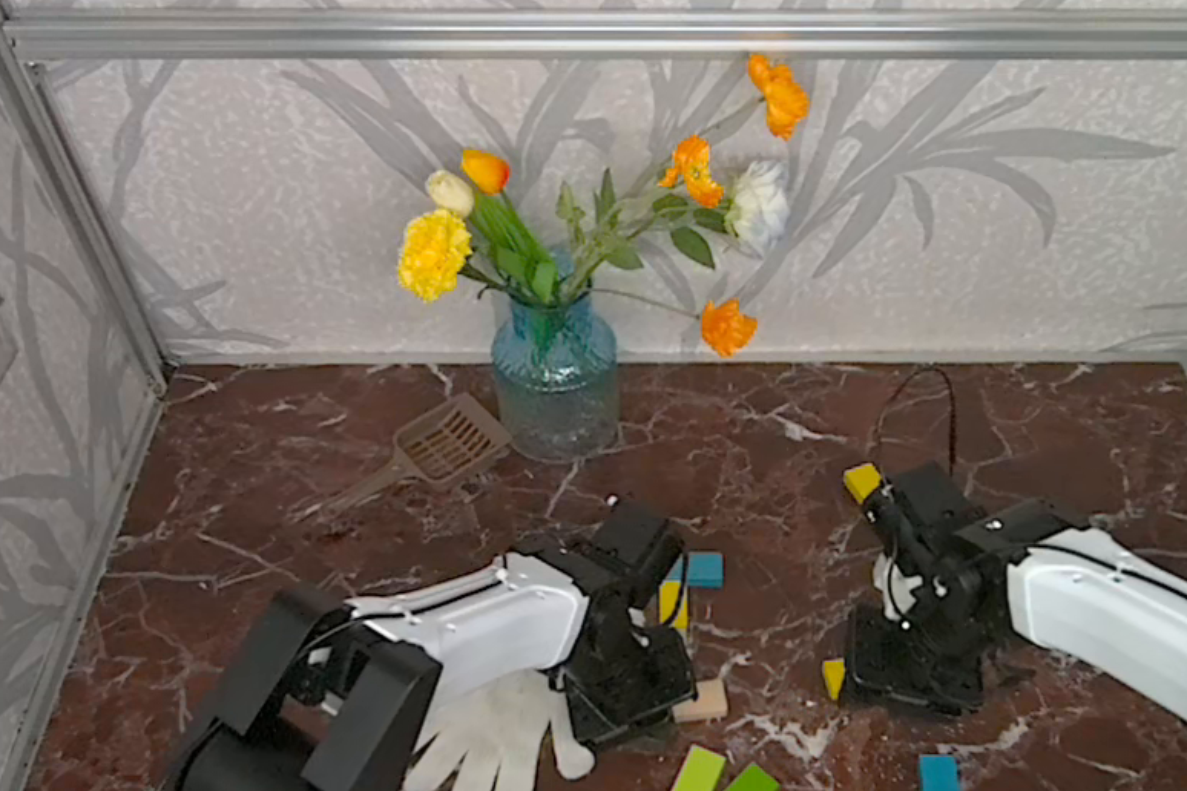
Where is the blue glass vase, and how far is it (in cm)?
(560, 408), 106.8 cm
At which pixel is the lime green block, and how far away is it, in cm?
(700, 771), 92.5 cm
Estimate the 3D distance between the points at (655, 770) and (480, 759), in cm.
14.5
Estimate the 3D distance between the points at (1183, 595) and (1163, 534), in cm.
56.1
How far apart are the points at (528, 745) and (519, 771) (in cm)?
2.3
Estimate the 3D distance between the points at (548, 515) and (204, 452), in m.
0.365
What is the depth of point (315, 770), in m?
0.520
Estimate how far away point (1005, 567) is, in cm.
65.6
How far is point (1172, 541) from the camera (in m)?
1.089
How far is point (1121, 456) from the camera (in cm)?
115.3
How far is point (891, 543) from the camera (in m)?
0.780
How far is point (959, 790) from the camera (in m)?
0.923
